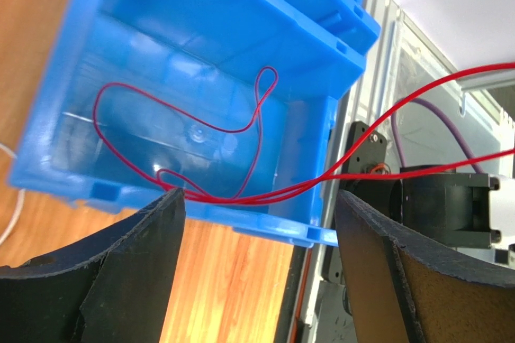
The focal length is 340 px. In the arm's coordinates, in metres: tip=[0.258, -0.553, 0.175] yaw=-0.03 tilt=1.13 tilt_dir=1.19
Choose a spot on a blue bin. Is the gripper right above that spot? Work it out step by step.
Blue bin: pixel (175, 27)
Going straight down, the gripper lands at: (212, 199)
Error right in the image ≈ 0.004 m
Error up in the image ≈ 0.132 m
Image right, in the arm's axes = (cos(yaw), sin(yaw)) = (cos(-0.03), sin(-0.03)) = (1.000, -0.030)
Image up, in the arm's axes = (-sin(yaw), cos(yaw)) = (0.030, 1.000)
Move = error right · image right + error up · image up = 0.004 · (1.000, -0.030) + 0.132 · (0.030, 1.000) = (0.008, 0.132) m
Goal = tip + move = (0.258, -0.553) + (0.008, 0.132) = (0.266, -0.421) m
Distance to move = √(0.008² + 0.132²) = 0.132 m
Lined up (within 0.02 m)? 0.132 ≥ 0.02, so no
